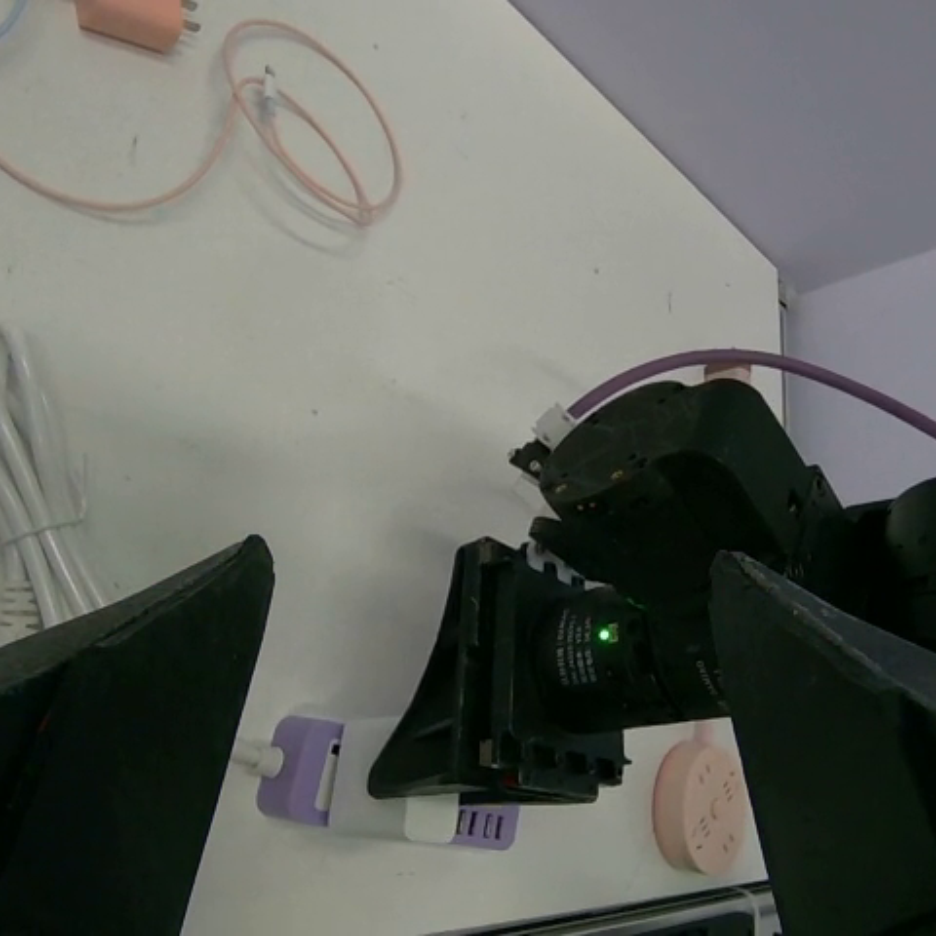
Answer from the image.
Q1. Is the plug at (135, 30) farther than 33 in from the gripper's fingertips by straight-line distance? (yes/no)
A1. no

Q2. If the robot picked up the plug at (135, 30), would it need to carry it left or right to reach the purple power strip at (295, 794)?
A2. right

Q3. Would the fingertips go beyond being level with the purple power strip at (295, 794) if the gripper moved 3 in the way it points? (yes/no)
A3. yes

